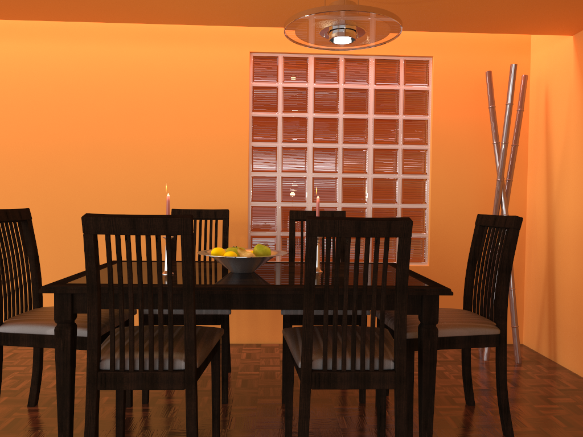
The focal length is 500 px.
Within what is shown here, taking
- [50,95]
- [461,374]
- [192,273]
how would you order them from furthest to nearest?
[50,95] > [461,374] > [192,273]

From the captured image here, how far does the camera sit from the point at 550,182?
2784mm

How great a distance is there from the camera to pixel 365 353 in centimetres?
139

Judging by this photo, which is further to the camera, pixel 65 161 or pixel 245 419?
pixel 65 161

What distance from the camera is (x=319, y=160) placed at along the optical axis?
9.83 feet

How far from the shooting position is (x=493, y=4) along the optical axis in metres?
2.21

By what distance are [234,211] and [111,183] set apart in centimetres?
73

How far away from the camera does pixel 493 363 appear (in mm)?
2670

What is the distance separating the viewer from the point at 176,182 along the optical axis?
9.66 feet

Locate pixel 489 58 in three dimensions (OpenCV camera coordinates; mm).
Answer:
(1176, -953, 3001)

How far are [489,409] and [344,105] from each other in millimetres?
1792

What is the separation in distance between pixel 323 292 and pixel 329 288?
0.08 feet

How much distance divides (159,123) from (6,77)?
0.90m

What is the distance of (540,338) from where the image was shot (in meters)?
2.86

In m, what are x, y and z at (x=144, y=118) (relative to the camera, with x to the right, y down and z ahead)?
(-0.85, -0.58, 2.93)

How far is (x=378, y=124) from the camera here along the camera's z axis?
3000 mm

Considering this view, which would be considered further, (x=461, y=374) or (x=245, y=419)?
(x=461, y=374)

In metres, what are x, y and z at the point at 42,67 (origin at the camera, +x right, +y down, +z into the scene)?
(-1.42, -0.86, 2.89)

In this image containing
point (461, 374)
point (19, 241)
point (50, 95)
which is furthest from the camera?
point (50, 95)

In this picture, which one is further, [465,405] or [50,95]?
[50,95]

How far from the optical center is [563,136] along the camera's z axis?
266cm

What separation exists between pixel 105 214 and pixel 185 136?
1.71m

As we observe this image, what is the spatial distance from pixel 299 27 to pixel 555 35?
1.72m
